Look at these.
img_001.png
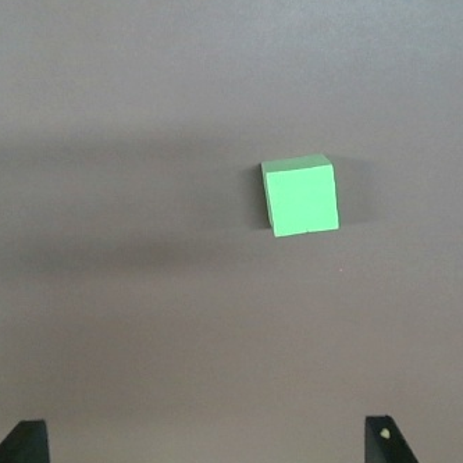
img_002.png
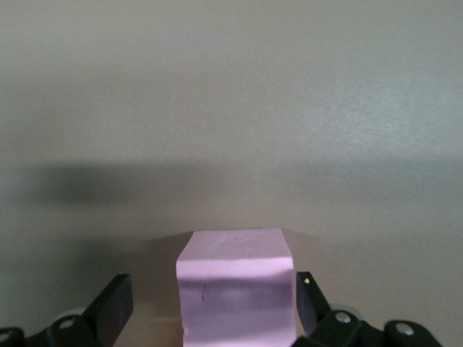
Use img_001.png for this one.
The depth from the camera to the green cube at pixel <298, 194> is 0.478 m.
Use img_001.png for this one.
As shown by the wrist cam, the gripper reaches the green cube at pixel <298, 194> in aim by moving up.
